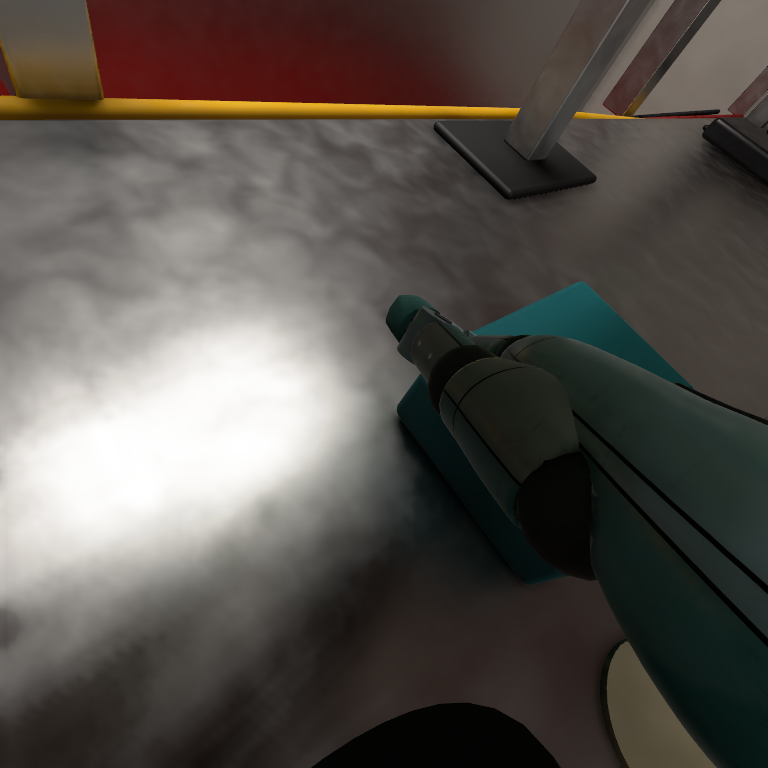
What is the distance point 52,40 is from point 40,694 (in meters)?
0.546

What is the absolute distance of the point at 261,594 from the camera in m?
0.234

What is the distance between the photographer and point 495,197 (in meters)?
0.598

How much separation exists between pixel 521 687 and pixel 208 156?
528 mm

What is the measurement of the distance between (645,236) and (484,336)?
70.7 centimetres

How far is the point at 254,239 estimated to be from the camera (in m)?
0.386

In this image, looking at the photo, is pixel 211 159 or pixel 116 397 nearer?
pixel 116 397

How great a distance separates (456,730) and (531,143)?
2.462 ft

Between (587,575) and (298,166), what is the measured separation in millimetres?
506

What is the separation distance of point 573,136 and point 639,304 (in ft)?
1.689

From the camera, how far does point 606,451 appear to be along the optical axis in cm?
7.6

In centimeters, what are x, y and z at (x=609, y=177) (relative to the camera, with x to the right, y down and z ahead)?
(44.1, -40.4, 81.0)

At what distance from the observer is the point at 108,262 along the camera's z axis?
31.8cm

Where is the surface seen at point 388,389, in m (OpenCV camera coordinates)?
(0.004, 0.005, 0.343)

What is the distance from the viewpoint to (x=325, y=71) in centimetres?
173.8

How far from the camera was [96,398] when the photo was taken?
0.261 m

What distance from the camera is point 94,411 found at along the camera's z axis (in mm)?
257

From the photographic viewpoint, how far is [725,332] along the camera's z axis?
61.2cm

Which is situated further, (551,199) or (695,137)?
(695,137)

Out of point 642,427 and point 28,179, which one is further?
point 28,179

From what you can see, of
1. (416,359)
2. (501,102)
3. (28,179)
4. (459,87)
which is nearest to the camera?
(416,359)

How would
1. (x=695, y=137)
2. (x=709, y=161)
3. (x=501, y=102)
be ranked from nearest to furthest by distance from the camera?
(x=709, y=161) < (x=695, y=137) < (x=501, y=102)

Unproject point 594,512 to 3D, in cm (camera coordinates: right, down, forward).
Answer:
(3.7, 2.3, 7.4)
